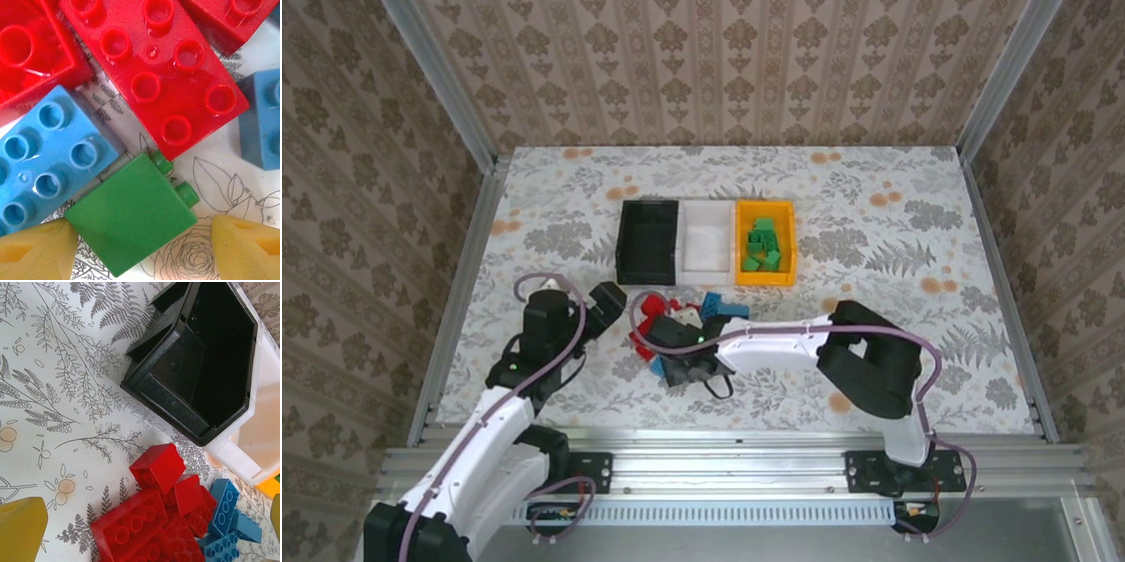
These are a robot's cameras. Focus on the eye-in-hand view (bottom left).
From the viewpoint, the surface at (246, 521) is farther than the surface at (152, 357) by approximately 88 millimetres.
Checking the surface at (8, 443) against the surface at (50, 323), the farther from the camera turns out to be the surface at (50, 323).
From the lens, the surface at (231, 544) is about 271 millimetres away.
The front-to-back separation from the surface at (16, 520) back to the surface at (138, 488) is 146 millimetres.
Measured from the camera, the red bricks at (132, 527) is 189 millimetres away.
